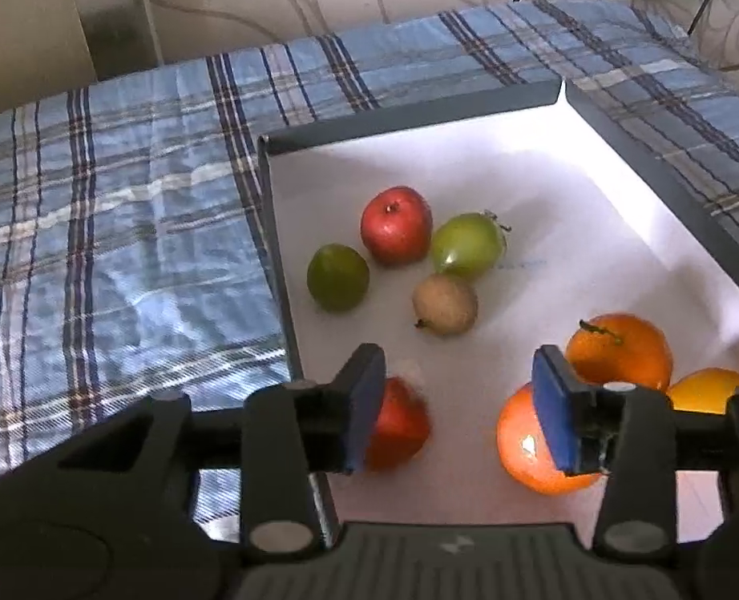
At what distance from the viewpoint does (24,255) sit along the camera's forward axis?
12.28 inches

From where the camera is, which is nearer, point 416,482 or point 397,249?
point 416,482

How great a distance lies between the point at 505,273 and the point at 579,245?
4.1 centimetres

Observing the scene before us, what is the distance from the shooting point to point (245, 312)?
26.9cm

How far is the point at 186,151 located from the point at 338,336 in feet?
0.607

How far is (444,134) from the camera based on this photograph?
31.0cm

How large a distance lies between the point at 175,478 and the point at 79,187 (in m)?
0.325

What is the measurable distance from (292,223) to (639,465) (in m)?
0.231

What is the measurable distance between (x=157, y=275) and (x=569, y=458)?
0.237 m

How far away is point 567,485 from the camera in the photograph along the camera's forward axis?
0.174 meters

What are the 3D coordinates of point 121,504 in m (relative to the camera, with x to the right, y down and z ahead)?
(-0.032, 0.027, 0.070)

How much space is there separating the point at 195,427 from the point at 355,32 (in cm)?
40.2

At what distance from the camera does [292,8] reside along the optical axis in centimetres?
53.8

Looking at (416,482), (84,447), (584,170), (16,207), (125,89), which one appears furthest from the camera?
(125,89)

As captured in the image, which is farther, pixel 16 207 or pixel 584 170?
pixel 16 207

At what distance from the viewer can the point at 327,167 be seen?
30.4 cm

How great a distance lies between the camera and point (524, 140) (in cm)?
31.6

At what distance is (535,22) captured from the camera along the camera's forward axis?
42.8cm

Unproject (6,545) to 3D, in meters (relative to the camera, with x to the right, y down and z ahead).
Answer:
(-0.045, 0.031, 0.059)

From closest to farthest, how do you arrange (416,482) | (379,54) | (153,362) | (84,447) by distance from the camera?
(84,447)
(416,482)
(153,362)
(379,54)

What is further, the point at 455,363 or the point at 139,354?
the point at 139,354

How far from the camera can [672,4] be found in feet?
2.069

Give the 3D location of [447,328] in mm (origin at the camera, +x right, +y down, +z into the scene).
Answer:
(30, 11, 235)
